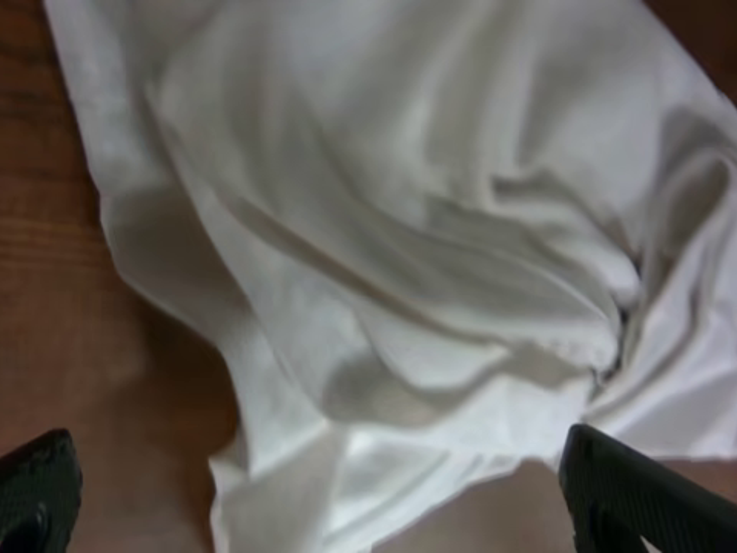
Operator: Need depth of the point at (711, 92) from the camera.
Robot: 186 millimetres
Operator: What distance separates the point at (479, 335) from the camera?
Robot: 135 millimetres
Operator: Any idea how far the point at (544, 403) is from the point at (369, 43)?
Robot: 113 millimetres
